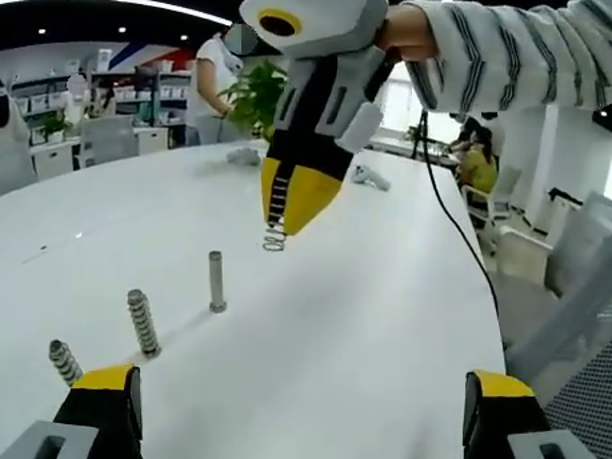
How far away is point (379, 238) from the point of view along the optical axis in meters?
0.45

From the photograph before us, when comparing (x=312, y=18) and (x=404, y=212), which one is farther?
(x=404, y=212)

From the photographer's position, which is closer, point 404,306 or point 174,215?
point 404,306

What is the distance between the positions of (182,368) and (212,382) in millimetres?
27

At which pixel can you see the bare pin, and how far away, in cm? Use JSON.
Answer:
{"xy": [216, 282], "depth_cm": 23.6}

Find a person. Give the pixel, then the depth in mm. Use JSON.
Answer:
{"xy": [211, 87], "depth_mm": 1300}

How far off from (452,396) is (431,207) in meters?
0.58

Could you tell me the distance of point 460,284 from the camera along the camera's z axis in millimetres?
335

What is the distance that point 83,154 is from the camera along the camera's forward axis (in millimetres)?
2027

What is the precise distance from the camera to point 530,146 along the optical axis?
3430mm

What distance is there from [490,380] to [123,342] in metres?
0.25

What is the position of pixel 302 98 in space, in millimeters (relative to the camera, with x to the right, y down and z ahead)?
(-3, -93, 185)

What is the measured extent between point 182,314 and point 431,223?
0.51 metres

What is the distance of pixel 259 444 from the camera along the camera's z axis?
133mm

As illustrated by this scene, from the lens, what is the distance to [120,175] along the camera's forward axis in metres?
0.69

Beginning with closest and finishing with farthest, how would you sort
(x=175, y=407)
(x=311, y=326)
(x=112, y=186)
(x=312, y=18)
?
(x=312, y=18), (x=175, y=407), (x=311, y=326), (x=112, y=186)

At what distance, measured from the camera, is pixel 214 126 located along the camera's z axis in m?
1.42

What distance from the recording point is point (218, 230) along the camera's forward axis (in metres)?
0.41

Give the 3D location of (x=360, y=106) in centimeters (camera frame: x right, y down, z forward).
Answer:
(3.1, -7.1, 14.9)
